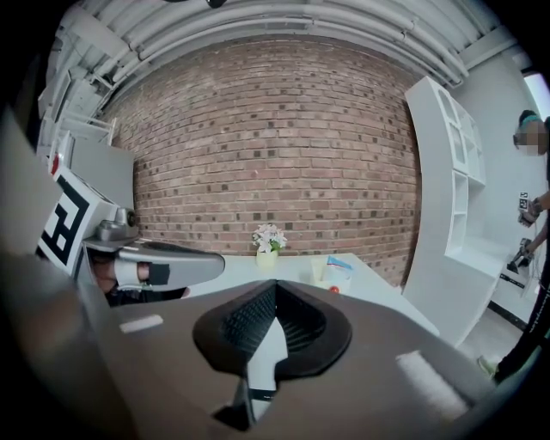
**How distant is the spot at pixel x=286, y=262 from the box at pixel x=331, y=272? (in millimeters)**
316 millimeters

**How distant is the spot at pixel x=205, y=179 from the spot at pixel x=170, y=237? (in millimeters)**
499 millimeters

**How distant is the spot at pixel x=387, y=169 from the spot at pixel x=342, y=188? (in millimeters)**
354 millimeters

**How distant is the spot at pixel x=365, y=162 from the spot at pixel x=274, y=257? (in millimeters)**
743 millimeters

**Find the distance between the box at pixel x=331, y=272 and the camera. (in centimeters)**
35.6 centimeters

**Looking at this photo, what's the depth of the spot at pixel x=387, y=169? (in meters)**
0.644 meters

